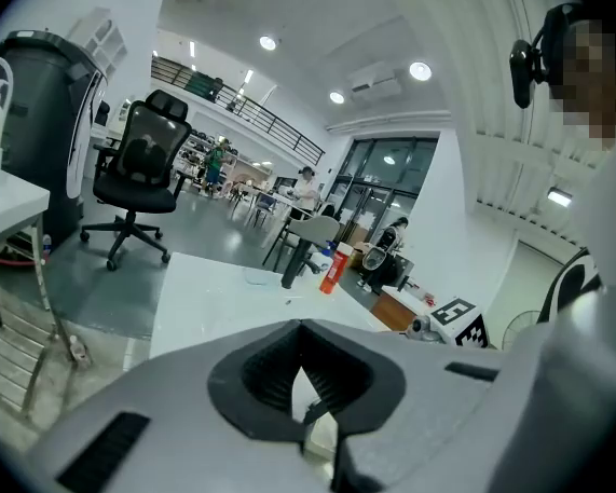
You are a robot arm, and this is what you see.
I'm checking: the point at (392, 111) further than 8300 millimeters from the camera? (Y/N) N
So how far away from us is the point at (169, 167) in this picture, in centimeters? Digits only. 93.6
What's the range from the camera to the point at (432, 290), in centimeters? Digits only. 293.2
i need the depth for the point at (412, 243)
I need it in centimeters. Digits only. 347.7
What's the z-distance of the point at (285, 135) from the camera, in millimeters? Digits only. 5579
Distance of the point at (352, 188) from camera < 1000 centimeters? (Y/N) Y
